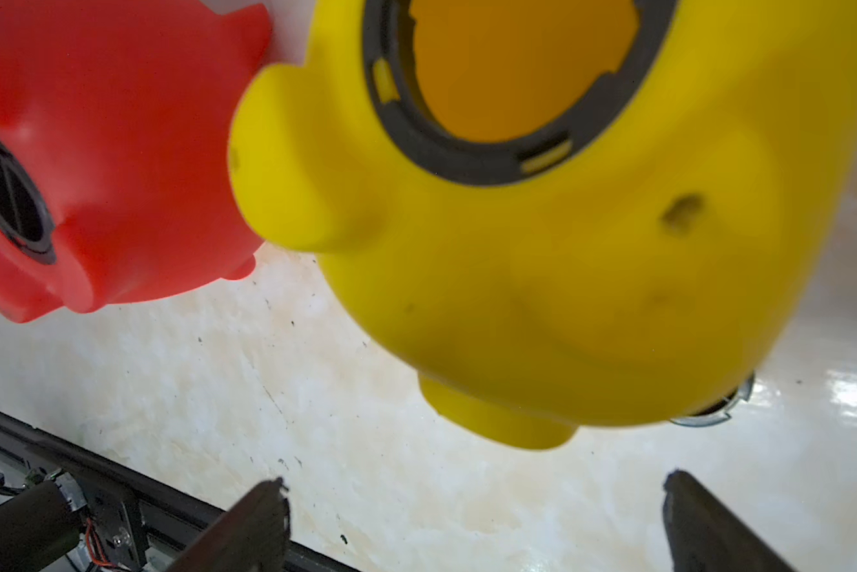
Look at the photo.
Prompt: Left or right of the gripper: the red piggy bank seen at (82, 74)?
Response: Left

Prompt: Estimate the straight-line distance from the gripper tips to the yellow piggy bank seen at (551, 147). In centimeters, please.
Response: ~7.5cm

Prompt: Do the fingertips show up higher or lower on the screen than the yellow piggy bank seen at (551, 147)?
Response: Lower

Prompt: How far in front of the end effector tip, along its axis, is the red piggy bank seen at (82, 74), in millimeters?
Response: ~70mm

